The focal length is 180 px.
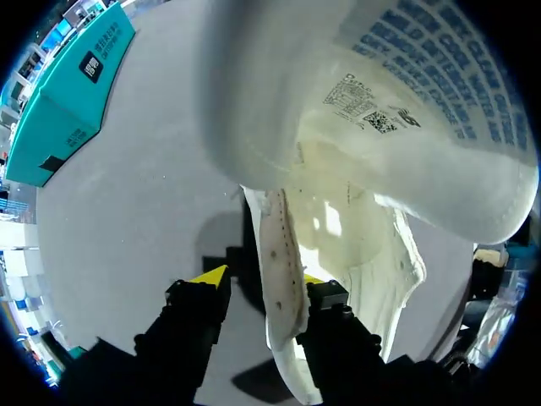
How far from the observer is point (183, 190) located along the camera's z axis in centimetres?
16.1

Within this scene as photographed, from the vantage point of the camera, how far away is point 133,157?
0.541 feet

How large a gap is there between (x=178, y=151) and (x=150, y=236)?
0.305 ft

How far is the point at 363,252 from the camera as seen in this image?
13.6 cm

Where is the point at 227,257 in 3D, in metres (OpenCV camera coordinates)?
(-0.034, 0.050, 0.156)

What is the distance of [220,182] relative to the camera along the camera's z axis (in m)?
0.163

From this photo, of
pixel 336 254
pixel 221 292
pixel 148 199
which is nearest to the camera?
pixel 221 292

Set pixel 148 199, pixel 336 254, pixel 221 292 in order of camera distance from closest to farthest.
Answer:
pixel 221 292 → pixel 336 254 → pixel 148 199

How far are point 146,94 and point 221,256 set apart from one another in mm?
238

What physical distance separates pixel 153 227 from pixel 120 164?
97mm

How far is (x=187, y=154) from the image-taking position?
0.543ft

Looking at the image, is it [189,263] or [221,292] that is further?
[189,263]

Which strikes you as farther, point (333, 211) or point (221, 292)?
point (333, 211)

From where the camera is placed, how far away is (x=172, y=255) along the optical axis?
154 millimetres

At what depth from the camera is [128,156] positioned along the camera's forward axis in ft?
0.541

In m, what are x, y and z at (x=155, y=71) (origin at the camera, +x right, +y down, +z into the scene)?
(-0.168, -0.202, 0.181)

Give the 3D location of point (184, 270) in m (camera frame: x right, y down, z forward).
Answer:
(-0.078, 0.066, 0.153)

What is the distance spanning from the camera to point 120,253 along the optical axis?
152mm

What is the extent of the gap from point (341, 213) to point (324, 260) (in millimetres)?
41

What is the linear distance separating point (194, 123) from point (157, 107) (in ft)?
0.223

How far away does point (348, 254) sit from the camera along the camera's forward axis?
5.32 inches

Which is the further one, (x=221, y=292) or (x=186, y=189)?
(x=186, y=189)

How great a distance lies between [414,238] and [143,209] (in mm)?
312
